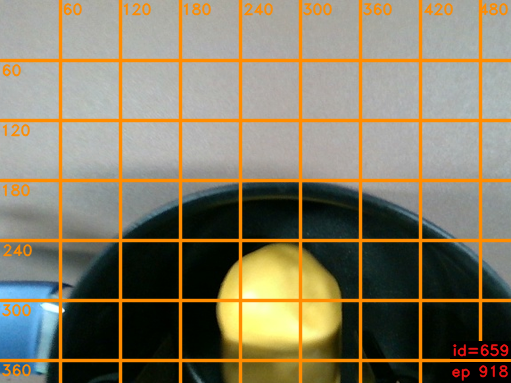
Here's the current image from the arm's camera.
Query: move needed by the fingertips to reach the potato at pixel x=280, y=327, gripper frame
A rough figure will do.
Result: 1 cm to the right, 2 cm up and 3 cm back
